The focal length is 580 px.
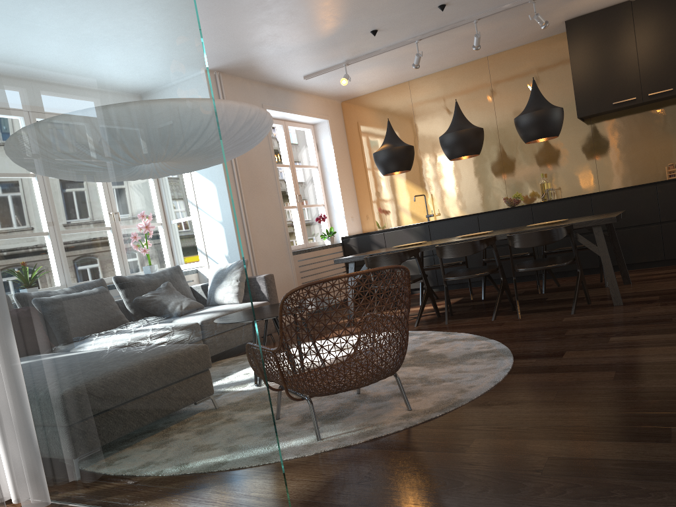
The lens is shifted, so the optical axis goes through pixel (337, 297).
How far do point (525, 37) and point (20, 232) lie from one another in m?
6.29

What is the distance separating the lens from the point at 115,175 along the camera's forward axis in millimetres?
1906

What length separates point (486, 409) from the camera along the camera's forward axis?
2.63 metres

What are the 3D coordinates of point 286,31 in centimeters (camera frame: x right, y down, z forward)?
(-46, -240, 528)

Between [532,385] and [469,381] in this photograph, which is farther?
[469,381]

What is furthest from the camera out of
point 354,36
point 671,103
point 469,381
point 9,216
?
point 671,103

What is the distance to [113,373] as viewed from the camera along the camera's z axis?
2.08 m

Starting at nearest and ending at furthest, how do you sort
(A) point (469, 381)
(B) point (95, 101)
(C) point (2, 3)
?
(B) point (95, 101)
(C) point (2, 3)
(A) point (469, 381)

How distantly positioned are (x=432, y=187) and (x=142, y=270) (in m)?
6.46

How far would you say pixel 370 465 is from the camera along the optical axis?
2.23 m

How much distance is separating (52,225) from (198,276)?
702 mm

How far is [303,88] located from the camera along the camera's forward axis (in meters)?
7.28

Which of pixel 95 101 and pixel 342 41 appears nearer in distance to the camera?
pixel 95 101

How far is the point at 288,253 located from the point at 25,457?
4865mm

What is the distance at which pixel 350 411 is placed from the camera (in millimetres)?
2928

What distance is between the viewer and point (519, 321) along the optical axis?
4548 millimetres

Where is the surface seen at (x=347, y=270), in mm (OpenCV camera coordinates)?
(131, -370, 7986)

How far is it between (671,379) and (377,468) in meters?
1.43

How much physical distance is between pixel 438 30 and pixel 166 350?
204 inches

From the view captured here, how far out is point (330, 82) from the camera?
7223mm

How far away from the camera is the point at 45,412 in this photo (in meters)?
2.33

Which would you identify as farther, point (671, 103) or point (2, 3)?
point (671, 103)

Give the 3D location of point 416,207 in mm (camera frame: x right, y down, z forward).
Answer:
(1084, -1244, 8091)
